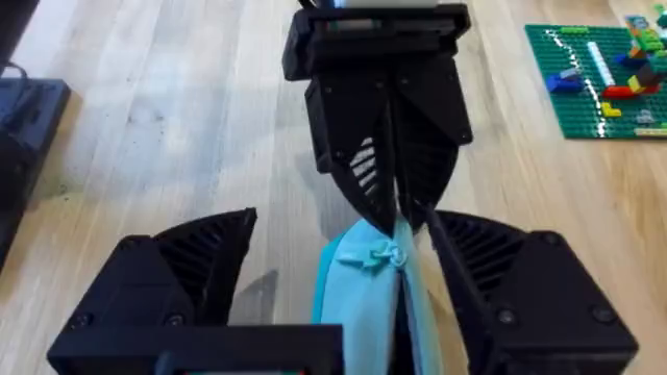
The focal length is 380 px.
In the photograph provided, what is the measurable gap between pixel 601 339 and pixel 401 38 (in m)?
0.160

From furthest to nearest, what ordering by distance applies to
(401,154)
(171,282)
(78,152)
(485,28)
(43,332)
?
1. (485,28)
2. (78,152)
3. (43,332)
4. (401,154)
5. (171,282)

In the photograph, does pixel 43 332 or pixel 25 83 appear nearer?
pixel 43 332

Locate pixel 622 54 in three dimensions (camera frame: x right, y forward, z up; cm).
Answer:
(31.6, 42.3, 14.2)

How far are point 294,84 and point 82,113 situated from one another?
0.201 metres

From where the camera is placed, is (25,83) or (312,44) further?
(25,83)

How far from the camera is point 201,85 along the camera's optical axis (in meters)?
0.382

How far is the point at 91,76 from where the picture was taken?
0.378m

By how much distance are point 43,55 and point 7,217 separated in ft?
0.602

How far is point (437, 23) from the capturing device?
204mm

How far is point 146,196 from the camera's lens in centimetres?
32.4

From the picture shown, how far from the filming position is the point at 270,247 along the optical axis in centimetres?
30.9

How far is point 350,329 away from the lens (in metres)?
0.217

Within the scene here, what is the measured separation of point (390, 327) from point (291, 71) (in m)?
0.153

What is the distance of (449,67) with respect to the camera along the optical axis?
0.732ft

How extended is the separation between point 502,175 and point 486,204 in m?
0.037

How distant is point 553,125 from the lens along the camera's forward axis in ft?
1.268

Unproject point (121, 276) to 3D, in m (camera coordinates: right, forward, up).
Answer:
(-0.071, 0.125, -0.031)

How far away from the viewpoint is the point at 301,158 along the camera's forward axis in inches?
13.79

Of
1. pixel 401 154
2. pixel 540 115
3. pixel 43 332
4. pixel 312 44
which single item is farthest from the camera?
pixel 540 115

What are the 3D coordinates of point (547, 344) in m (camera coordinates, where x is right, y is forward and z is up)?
(0.056, 0.102, -0.043)

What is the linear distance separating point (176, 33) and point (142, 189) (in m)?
0.188

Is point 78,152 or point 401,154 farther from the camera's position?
point 78,152
